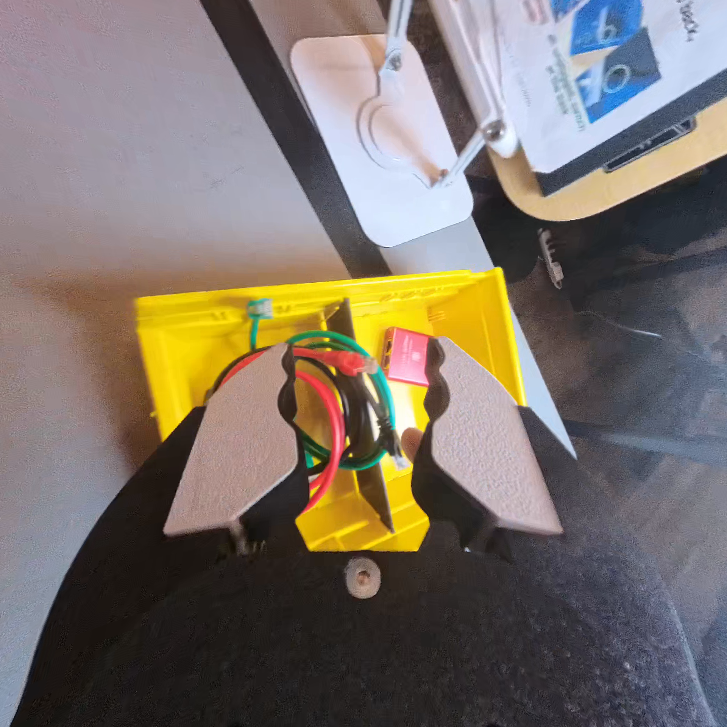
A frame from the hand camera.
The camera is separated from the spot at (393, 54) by 0.327 meters.
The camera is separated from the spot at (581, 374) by 1.535 meters.
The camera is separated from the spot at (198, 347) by 0.270 meters.
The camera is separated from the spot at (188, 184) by 0.275 meters.
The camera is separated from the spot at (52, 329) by 0.235 meters.
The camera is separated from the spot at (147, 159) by 0.263 meters.
